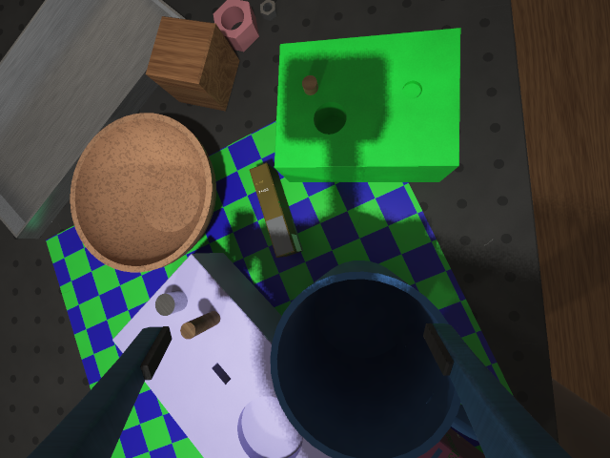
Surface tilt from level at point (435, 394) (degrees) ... 90 deg
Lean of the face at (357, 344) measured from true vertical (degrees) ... 90 deg
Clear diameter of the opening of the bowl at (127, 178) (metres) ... 0.11 meters
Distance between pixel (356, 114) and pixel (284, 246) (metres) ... 0.10 meters
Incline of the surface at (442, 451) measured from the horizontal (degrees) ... 1 deg
